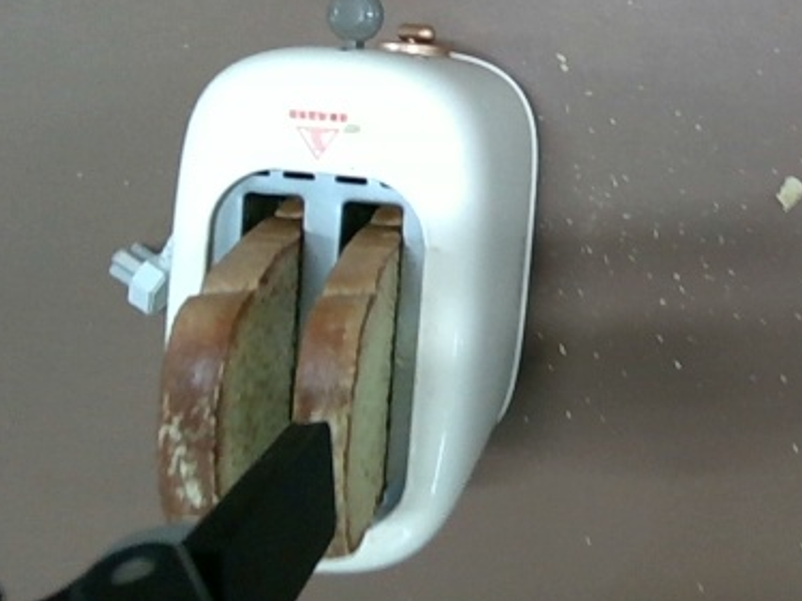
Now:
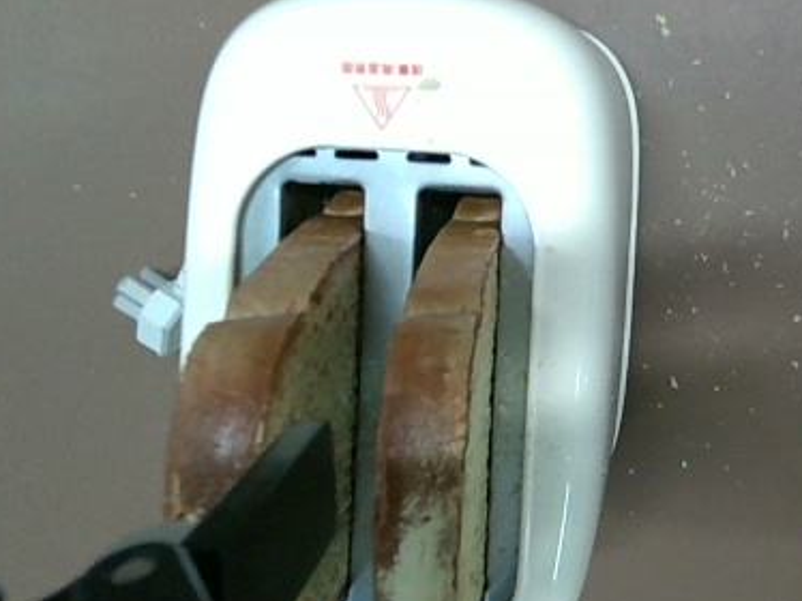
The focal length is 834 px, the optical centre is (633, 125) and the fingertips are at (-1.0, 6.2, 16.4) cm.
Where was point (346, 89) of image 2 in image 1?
[291, 129]
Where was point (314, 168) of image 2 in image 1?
[267, 184]
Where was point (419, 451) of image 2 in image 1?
[323, 383]
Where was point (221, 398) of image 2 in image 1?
[197, 345]
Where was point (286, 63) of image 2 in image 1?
[248, 109]
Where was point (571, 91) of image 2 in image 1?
[456, 136]
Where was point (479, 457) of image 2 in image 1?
[376, 393]
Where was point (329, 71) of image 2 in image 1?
[279, 116]
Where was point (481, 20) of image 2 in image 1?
[392, 82]
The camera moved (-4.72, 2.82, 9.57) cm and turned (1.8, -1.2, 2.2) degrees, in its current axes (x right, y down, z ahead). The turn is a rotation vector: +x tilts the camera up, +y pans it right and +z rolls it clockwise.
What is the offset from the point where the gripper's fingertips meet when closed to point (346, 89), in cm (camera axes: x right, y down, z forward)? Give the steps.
Same point in image 1: (291, 129)
Lens distortion: small
Without the rotation = (291, 129) rotated by (-1.8, 1.2, -2.2) degrees = (312, 168)
Shift in y = 168 - 89 = 79 px
Pixels from centre = 168 - 125 = 43 px
Depth = (focal length * move down - pixels from centre * move ahead) / shift = (834 * 2.82 - 43 * 9.57) / 79 = (2351.88 - 411.51) / 79 = 1940.37 / 79 = 24.6 cm
Right of the camera = (x - centre x) * depth / focal length = (346 - 633) * 24.6 / 834 = -8.5 cm
Down from the camera = (y - centre y) * depth / focal length = (89 - 125) * 24.6 / 834 = -1.1 cm
From the fingertips = (right, down, depth) - fingertips = (-8.5, -1.1, 24.6) - (-1.0, 6.2, 16.4) = (-7.5, -7.3, 8.2) cm
Would closing now pinch that exact spot? no
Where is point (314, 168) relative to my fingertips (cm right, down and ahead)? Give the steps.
Same point in image 1: (267, 184)
Lens distortion: small
Without the rotation = (267, 184) rotated by (-1.8, 1.2, -2.2) degrees = (290, 223)
Shift in y = 223 - 168 = 55 px
Pixels from centre = 223 - 125 = 98 px
Depth = (focal length * move down - pixels from centre * move ahead) / shift = (834 * 2.82 - 98 * 9.57) / 55 = (2351.88 - 937.86) / 55 = 1414.02 / 55 = 25.7 cm
Right of the camera = (x - centre x) * depth / focal length = (314 - 633) * 25.7 / 834 = -9.8 cm
Down from the camera = (y - centre y) * depth / focal length = (168 - 125) * 25.7 / 834 = 1.3 cm
From the fingertips = (right, down, depth) - fingertips = (-9.8, 1.3, 25.7) - (-1.0, 6.2, 16.4) = (-8.8, -4.9, 9.3) cm
Would closing now pinch that exact spot? no
